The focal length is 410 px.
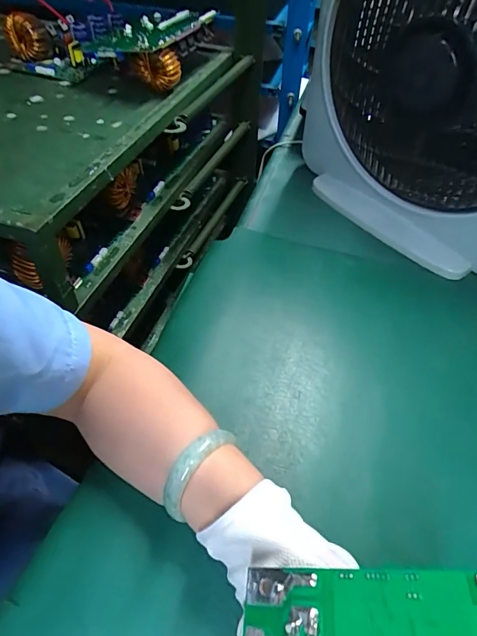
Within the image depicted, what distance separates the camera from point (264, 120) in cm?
87.2

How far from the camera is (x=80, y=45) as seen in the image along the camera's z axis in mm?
585

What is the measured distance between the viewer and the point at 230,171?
0.844 meters

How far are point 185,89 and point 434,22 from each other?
32.8 centimetres

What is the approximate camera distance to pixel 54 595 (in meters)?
0.311

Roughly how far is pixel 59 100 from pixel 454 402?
2.003 ft

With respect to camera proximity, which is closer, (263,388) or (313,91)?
(263,388)

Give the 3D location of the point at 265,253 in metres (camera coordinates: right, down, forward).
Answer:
(0.036, -0.086, 0.534)

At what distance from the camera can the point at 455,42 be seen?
384 millimetres

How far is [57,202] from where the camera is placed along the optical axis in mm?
388

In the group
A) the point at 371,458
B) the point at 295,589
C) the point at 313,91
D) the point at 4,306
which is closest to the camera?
the point at 295,589

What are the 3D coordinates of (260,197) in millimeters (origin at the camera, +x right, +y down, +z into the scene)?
(34, -183, 610)

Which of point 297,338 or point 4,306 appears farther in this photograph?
point 297,338

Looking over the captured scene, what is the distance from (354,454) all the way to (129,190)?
43.7 centimetres

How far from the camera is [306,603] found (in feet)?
0.735

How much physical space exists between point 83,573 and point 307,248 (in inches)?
16.39

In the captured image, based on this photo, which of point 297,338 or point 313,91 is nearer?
point 297,338

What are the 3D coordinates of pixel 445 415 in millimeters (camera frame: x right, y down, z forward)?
(199, 93, 399)

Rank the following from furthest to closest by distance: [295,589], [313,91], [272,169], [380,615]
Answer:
1. [272,169]
2. [313,91]
3. [295,589]
4. [380,615]

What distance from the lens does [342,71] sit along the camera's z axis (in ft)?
1.687

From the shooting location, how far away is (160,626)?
305 millimetres

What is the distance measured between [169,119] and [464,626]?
0.535m

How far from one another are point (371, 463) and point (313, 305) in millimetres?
184
